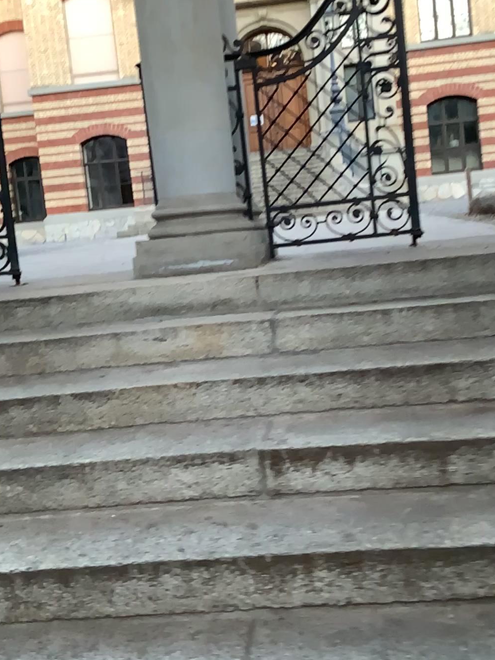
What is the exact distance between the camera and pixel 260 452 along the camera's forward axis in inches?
87.6

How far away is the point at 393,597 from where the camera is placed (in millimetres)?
1825

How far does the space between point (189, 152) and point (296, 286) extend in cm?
92

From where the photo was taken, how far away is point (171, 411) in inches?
97.5

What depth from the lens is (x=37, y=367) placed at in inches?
113

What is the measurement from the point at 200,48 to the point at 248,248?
95 centimetres

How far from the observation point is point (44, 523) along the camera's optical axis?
2154 millimetres

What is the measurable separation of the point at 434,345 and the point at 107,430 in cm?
108

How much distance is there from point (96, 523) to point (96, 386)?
2.04 feet

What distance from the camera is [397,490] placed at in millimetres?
2083

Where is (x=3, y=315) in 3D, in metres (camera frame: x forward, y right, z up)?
(3.28, -1.00, 0.06)

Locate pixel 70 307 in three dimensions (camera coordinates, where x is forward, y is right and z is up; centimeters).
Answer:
(321, -71, 9)

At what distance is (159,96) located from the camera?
3518 mm

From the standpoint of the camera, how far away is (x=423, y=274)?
299 cm

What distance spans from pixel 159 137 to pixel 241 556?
2221 mm

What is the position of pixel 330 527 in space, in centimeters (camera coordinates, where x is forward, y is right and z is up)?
(190, 20, -47)

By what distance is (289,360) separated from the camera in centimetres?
262
